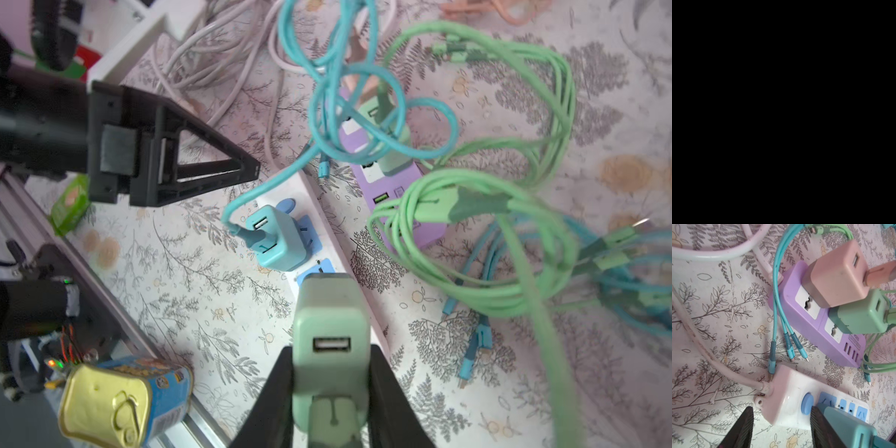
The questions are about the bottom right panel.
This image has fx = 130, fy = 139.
Horizontal alignment with the teal charger at x=845, y=427 requires moving which way, left or right?

right

up or down in the picture so the gripper points at the teal charger at x=845, y=427

down

How far is the teal charger at x=845, y=427 from where the picture was taken? I need it in m.

about 0.109m

